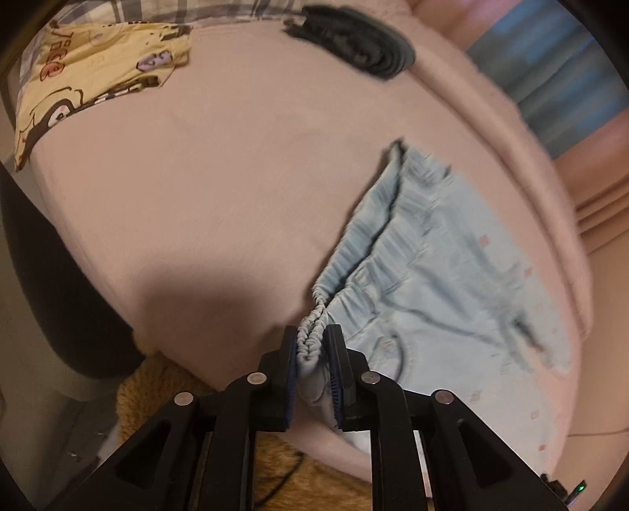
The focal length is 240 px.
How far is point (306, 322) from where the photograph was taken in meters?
0.126

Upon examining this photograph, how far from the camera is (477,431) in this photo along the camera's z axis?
0.045 m

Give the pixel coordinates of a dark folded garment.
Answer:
[354,43]

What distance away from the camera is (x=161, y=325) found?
10.6cm

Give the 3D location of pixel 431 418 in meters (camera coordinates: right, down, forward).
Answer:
(0.037, 0.046, 0.058)

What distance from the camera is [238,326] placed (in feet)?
0.397

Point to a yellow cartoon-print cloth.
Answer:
[87, 83]

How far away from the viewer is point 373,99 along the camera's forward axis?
10.02 inches

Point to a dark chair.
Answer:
[59, 275]

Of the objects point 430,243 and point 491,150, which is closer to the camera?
point 430,243

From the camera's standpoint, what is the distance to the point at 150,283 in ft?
0.359

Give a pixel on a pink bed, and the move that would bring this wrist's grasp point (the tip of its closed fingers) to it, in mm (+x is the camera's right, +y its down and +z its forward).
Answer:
[216,197], offset (-60, -78, 8)

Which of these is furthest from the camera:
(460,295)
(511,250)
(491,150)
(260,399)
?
(491,150)

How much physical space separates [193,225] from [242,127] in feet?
0.309

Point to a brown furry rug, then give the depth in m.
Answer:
(275, 452), 0.112 m

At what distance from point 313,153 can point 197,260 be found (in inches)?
4.79

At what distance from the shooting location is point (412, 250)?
0.572 ft

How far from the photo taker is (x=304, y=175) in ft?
0.553

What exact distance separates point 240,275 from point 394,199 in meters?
0.136

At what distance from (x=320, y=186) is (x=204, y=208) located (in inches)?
3.28

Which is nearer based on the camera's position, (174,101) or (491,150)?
(174,101)

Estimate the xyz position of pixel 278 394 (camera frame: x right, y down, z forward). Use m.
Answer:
(-0.011, 0.041, 0.070)
